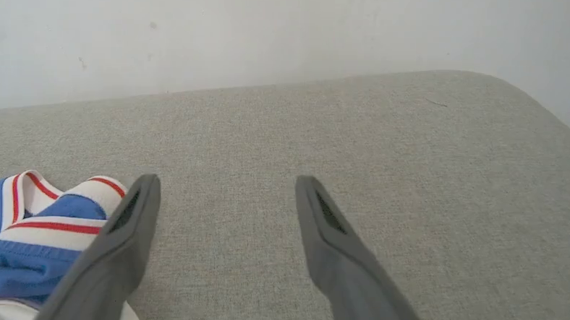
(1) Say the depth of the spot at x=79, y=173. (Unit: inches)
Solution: Looks like 11.5 inches.
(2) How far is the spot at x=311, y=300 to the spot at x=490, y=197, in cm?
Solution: About 16.6 centimeters.
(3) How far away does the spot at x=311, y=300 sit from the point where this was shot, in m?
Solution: That's 0.219 meters.
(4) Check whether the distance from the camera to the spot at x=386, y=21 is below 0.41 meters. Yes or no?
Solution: no
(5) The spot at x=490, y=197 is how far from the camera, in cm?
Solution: Maybe 29.3 centimeters.
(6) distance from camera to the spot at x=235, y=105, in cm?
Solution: Roughly 39.0 centimeters from the viewpoint.
